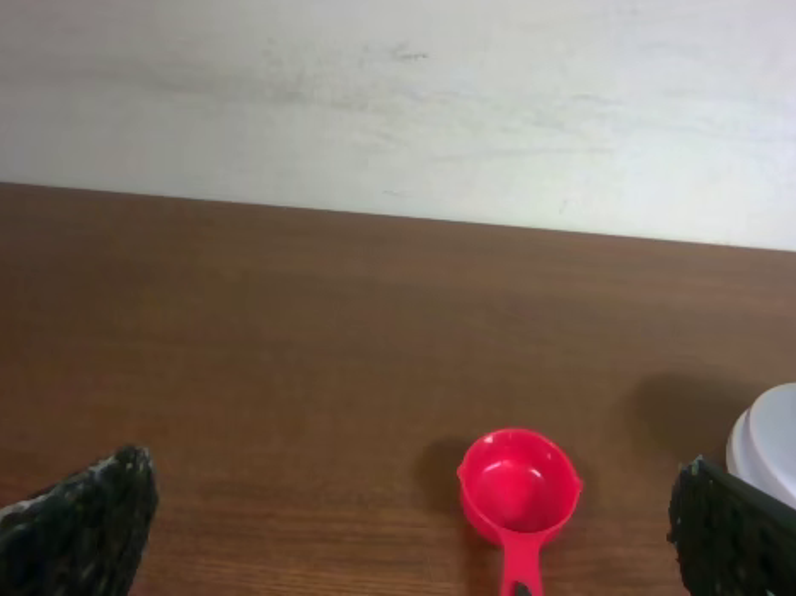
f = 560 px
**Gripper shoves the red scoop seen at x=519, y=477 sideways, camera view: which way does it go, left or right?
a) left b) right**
b

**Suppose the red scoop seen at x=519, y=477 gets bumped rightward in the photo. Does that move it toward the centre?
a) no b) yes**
a

